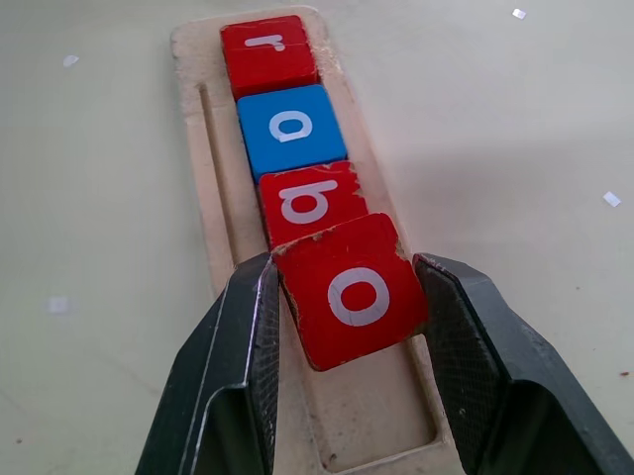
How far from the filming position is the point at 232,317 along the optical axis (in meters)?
0.069

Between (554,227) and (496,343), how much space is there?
0.294ft

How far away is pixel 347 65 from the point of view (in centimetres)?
15.4

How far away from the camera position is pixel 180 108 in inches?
5.64

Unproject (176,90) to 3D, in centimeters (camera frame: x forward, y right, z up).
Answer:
(14.6, -5.1, 5.5)

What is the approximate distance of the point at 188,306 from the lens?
118 mm

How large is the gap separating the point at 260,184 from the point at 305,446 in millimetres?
75

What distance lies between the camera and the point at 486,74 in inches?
6.06

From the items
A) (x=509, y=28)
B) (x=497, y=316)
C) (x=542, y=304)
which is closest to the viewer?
(x=497, y=316)

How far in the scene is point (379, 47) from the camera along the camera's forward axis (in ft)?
0.518

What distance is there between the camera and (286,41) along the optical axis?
142 mm

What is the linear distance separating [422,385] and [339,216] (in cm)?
5.4

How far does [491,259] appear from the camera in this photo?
0.415 feet

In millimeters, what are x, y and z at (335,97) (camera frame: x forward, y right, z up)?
(143, 8, 51)

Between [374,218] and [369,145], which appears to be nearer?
[374,218]

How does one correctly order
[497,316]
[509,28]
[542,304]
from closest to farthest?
[497,316], [542,304], [509,28]

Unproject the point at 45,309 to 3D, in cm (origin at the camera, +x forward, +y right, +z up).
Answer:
(11.6, -8.0, -2.2)

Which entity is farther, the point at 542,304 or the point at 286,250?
the point at 542,304

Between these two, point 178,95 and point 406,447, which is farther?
point 178,95

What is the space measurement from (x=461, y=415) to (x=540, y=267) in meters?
0.076

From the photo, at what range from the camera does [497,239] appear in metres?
0.129

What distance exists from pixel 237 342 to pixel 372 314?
40 mm
